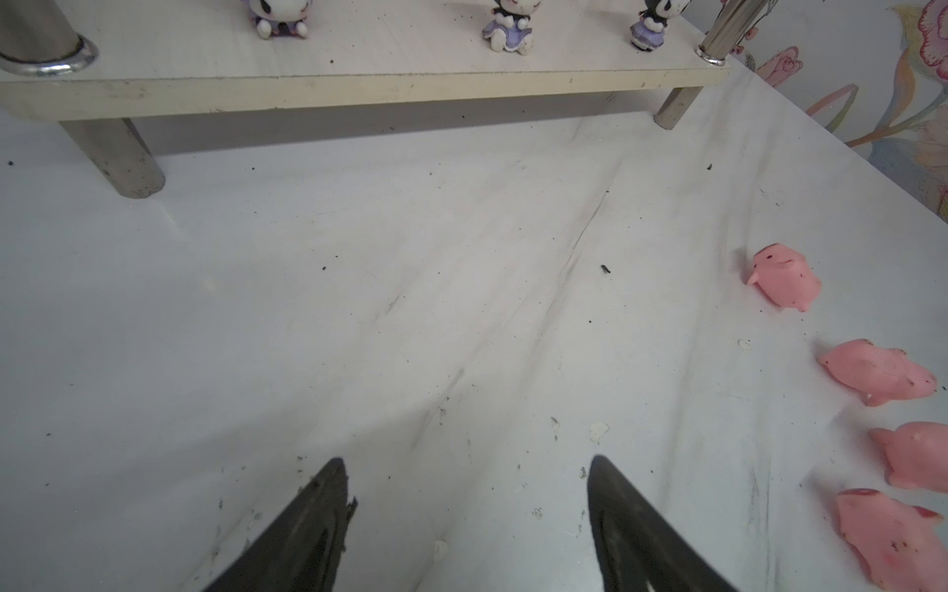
Operator: Does a tool sliding straight from the figurine at (508, 31) to the chrome leg at (729, 21) move toward the image's right edge?
[A] no [B] yes
Robot: [B] yes
Operator: Keeping the figurine at (508, 31) visible while masking the chrome leg at (729, 21), from which side of the image should a card slide in: left or right?
[A] left [B] right
Robot: [B] right
